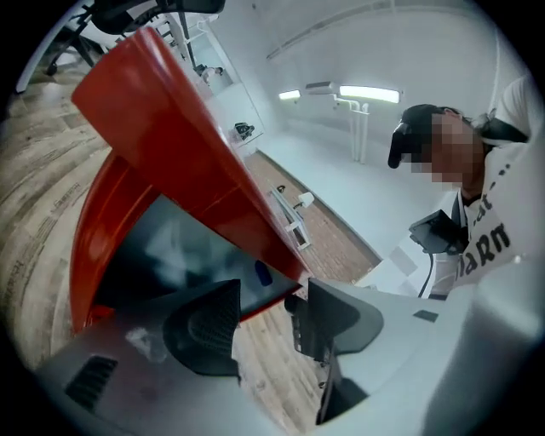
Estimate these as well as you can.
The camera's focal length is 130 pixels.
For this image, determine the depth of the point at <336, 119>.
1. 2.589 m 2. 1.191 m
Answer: 1. 2.589 m
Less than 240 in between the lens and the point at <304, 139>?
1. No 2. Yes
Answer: 2. Yes
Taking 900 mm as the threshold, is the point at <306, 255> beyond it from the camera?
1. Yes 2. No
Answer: 1. Yes
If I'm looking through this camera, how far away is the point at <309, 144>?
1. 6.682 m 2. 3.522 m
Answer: 2. 3.522 m
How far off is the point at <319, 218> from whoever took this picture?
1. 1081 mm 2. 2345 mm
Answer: 2. 2345 mm
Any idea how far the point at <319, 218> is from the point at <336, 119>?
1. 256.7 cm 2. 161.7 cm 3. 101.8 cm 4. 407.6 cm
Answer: 1. 256.7 cm
